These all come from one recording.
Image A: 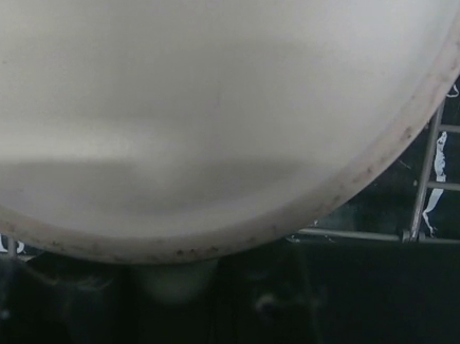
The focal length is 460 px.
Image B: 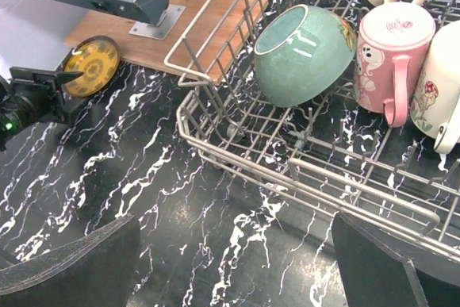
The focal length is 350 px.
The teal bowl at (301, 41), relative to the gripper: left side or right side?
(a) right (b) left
a
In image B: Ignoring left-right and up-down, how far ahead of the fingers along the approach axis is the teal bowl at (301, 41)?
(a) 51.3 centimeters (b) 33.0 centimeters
b
